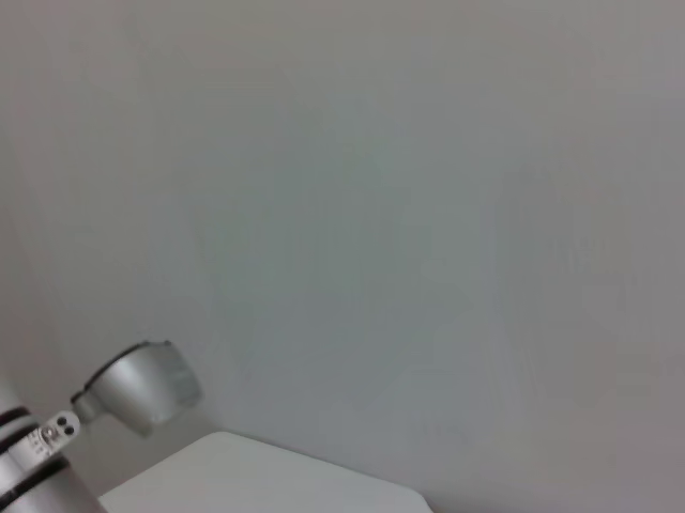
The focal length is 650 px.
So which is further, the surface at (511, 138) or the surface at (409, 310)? The farther one is the surface at (409, 310).
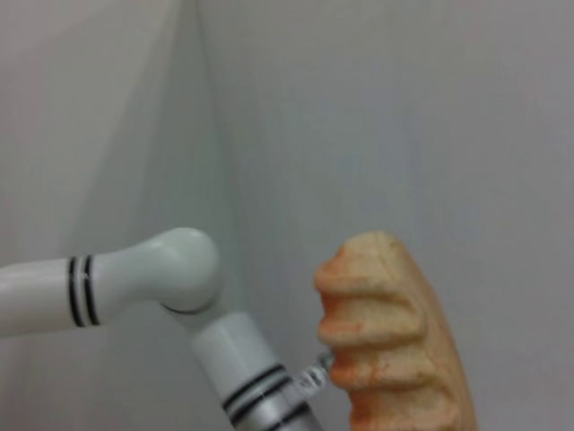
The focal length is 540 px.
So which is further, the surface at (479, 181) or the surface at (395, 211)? The farther one is the surface at (395, 211).
